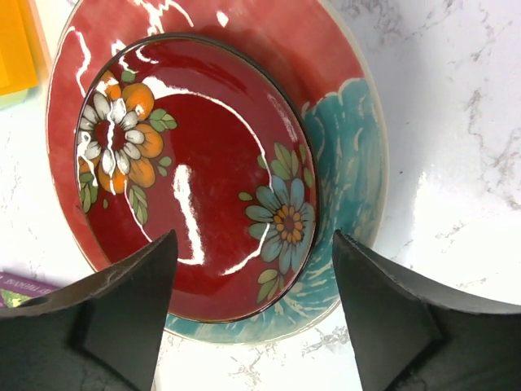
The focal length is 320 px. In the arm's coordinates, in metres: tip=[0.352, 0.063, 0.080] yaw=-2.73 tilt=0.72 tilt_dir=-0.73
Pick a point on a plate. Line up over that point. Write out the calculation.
Plate: pixel (192, 147)
Spot straight below the gripper: (269, 227)
Offset right in the image ≈ -0.046 m
Offset up in the image ≈ 0.041 m
Image right, in the arm's axes = (cos(yaw), sin(yaw)) = (cos(-2.73), sin(-2.73)) = (-0.916, -0.400)
Image up, in the arm's axes = (-sin(yaw), cos(yaw)) = (0.400, -0.916)
Move = offset right × image right + offset up × image up = -0.046 × (-0.916, -0.400) + 0.041 × (0.400, -0.916) = (0.059, -0.019) m
Goal = tip + move = (0.352, 0.063) + (0.059, -0.019) = (0.411, 0.044) m
Distance to move = √(0.059² + (-0.019)²) = 0.062 m
Lined up before the move (within 0.02 m)? 0.062 ≥ 0.02, so no
